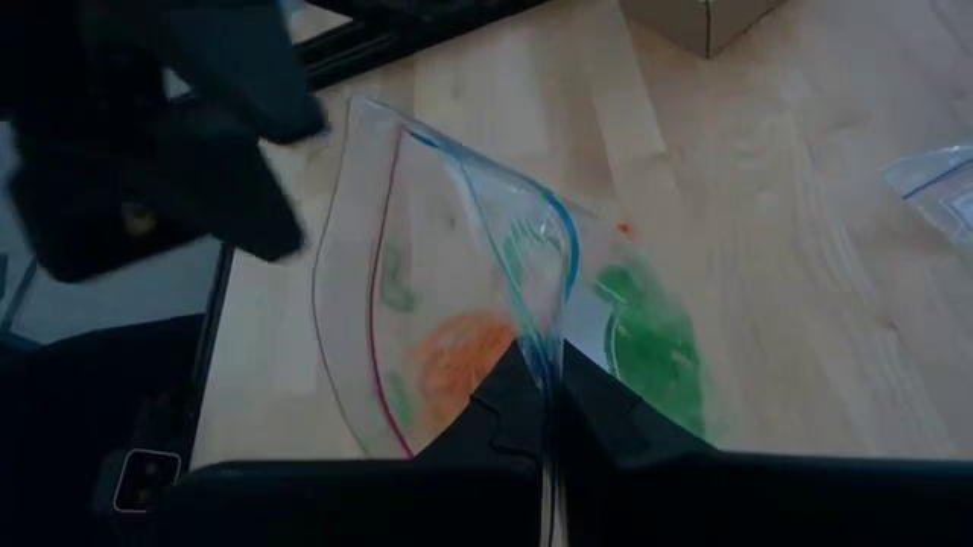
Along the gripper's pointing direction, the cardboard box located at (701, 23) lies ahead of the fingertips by 320 millimeters.
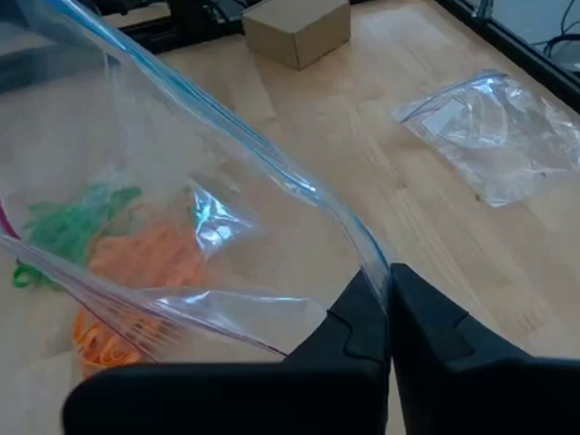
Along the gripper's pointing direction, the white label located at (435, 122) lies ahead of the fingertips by 333 millimeters.
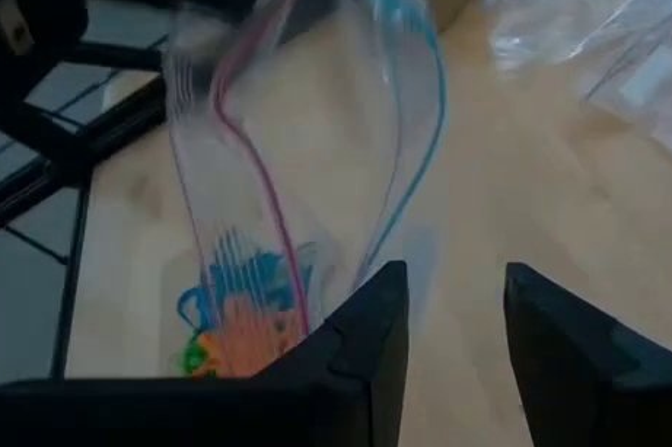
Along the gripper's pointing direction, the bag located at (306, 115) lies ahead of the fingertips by 396 millimeters.
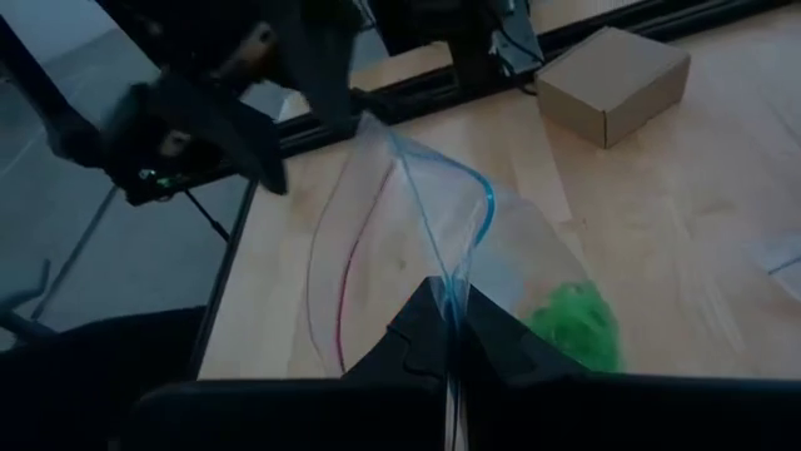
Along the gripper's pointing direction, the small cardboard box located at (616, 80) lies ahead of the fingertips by 333 millimeters.
